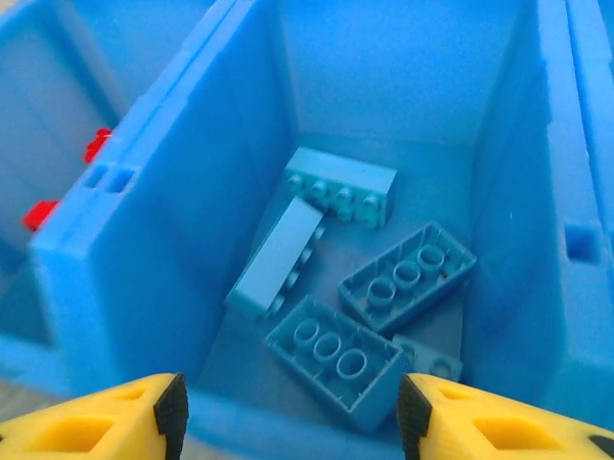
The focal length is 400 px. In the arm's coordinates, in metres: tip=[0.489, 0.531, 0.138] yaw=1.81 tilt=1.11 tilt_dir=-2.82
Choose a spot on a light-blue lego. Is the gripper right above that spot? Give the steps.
Light-blue lego: pixel (353, 368)
Going straight down, the gripper lands at: (315, 438)
Error right in the image ≈ 0.015 m
Error up in the image ≈ 0.035 m
Image right, in the arm's axes = (cos(yaw), sin(yaw)) = (cos(1.81), sin(1.81)) = (-0.237, 0.972)
Image up, in the arm's axes = (-sin(yaw), cos(yaw)) = (-0.972, -0.237)
Move = error right × image right + error up × image up = 0.015 × (-0.237, 0.972) + 0.035 × (-0.972, -0.237) = (-0.038, 0.006) m
New position = tip + move = (0.489, 0.531) + (-0.038, 0.006) = (0.451, 0.537) m
Length of the move = √((-0.038)² + 0.006²) = 0.038 m
Lined up (within 0.02 m)? 0.038 ≥ 0.02, so no
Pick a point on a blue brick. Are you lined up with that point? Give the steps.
Blue brick: pixel (349, 188)
Going straight down, the gripper lands at: (315, 438)
Error right in the image ≈ 0.021 m
Error up in the image ≈ 0.134 m
Image right, in the arm's axes = (cos(yaw), sin(yaw)) = (cos(1.81), sin(1.81)) = (-0.237, 0.972)
Image up, in the arm's axes = (-sin(yaw), cos(yaw)) = (-0.972, -0.237)
Move = error right × image right + error up × image up = 0.021 × (-0.237, 0.972) + 0.134 × (-0.972, -0.237) = (-0.135, -0.011) m
New position = tip + move = (0.489, 0.531) + (-0.135, -0.011) = (0.354, 0.520) m
Length of the move = √((-0.135)² + (-0.011)²) = 0.135 m
Lined up (within 0.02 m)? 0.135 ≥ 0.02, so no
